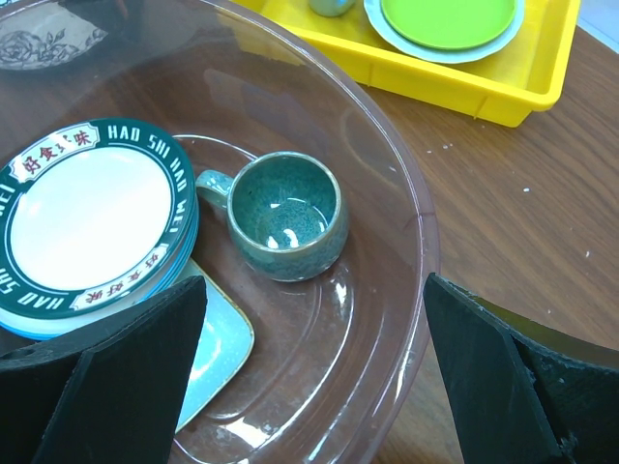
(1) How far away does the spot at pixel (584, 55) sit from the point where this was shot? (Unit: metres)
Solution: That's 0.453 m.
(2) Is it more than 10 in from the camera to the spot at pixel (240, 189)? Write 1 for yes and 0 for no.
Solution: 1
